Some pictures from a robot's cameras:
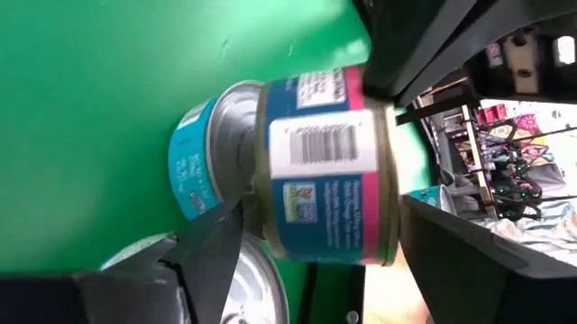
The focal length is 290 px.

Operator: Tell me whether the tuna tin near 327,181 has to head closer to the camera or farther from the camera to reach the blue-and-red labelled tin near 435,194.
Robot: farther
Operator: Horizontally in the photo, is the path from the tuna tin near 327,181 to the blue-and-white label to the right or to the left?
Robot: left
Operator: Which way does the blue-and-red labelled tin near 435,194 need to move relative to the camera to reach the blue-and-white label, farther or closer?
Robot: closer
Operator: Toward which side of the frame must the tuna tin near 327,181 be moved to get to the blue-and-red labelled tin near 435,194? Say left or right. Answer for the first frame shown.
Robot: right
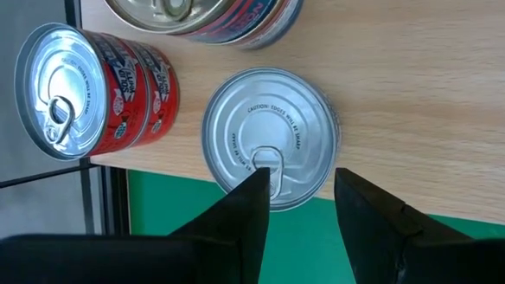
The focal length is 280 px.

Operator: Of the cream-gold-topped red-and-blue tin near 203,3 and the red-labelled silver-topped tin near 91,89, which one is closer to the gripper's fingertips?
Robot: the cream-gold-topped red-and-blue tin
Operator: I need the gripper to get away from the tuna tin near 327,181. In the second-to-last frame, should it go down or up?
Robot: down
